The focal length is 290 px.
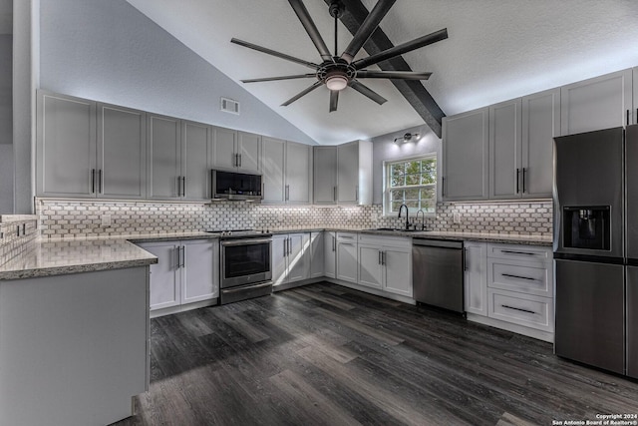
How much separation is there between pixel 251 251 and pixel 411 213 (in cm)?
252

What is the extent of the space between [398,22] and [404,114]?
4.90ft

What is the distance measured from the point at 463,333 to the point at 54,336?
10.3 feet

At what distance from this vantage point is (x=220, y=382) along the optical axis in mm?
2018

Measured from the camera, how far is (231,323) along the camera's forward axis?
3.11 m

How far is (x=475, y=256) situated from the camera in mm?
3131

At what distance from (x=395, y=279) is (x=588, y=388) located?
208 centimetres

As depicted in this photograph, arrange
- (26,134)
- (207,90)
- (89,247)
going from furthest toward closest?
(207,90)
(26,134)
(89,247)

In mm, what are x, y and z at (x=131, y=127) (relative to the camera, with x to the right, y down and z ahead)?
(-2202, -1005, 3354)

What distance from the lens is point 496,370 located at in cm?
216

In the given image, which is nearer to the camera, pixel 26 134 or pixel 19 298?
pixel 19 298

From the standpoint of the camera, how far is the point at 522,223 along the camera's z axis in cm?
333

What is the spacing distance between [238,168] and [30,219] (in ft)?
7.86

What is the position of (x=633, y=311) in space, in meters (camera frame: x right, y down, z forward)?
(2.26, 0.71, 2.06)

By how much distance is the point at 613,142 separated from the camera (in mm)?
2154

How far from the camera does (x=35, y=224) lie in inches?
107

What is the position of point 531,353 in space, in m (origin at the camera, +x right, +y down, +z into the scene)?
(1.81, 1.20, 2.44)

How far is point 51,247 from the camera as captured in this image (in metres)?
2.19

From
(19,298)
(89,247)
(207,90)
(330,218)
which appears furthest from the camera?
(330,218)

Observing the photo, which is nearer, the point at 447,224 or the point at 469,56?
the point at 469,56

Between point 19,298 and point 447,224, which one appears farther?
point 447,224

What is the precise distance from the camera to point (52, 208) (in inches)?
123

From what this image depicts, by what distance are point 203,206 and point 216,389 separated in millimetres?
2784
